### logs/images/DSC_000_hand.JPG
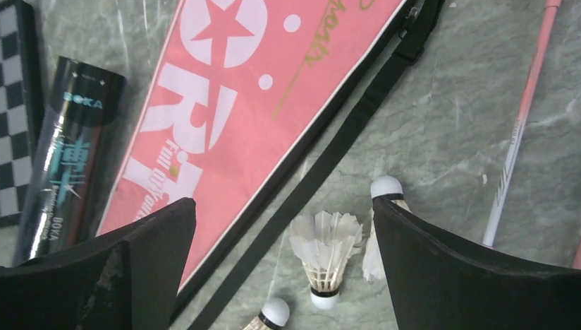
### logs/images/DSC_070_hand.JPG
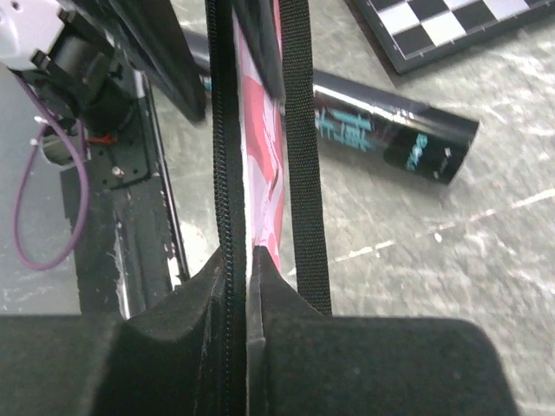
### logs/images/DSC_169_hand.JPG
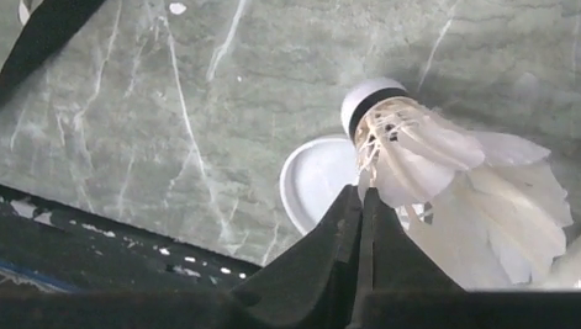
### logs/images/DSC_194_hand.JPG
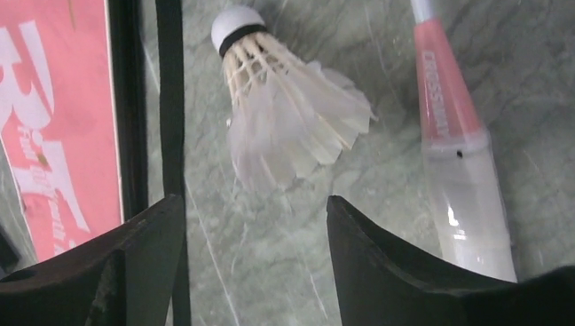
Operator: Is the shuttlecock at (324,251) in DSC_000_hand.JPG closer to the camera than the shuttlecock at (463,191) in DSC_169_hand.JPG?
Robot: no
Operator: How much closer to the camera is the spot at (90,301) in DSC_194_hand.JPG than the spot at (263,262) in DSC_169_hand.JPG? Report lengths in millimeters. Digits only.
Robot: 221
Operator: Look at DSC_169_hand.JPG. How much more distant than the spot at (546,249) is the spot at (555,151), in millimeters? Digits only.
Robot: 33
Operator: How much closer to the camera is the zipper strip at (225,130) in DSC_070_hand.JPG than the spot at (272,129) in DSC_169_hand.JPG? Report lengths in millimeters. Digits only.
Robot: 132
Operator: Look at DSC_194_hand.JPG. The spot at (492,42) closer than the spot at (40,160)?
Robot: yes
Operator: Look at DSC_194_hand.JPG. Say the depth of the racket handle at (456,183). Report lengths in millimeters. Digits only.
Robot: 148
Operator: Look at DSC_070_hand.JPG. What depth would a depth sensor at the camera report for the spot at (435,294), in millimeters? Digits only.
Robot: 363
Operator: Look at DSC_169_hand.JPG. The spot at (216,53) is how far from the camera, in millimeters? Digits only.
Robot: 233
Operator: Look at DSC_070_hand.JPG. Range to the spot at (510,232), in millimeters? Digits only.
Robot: 371
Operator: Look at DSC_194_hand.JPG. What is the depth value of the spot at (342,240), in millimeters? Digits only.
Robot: 112
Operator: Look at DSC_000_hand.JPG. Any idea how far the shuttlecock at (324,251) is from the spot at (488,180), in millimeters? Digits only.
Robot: 150
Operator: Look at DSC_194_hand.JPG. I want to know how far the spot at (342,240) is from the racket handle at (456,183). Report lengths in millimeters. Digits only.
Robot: 62
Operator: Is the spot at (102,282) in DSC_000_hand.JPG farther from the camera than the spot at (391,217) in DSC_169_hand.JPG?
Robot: no
